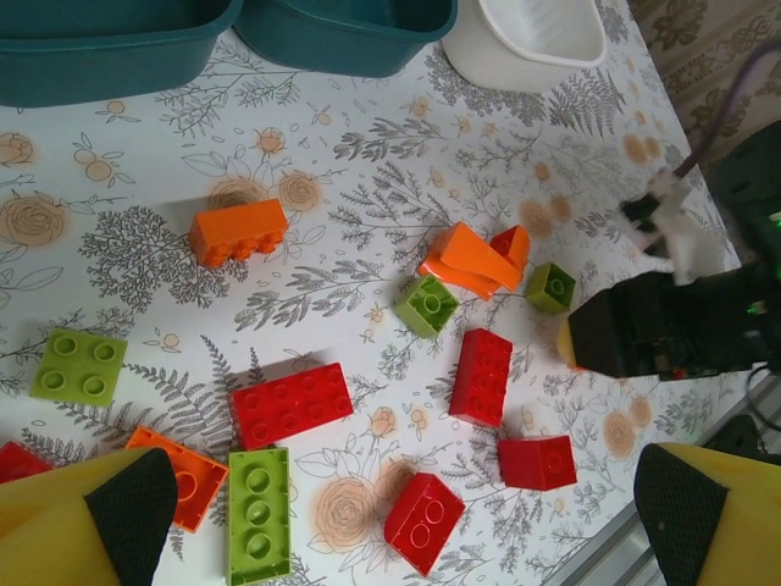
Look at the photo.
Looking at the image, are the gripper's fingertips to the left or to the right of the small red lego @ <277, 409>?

right

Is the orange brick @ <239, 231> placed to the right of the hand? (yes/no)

no

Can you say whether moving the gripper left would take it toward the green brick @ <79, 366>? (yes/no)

yes

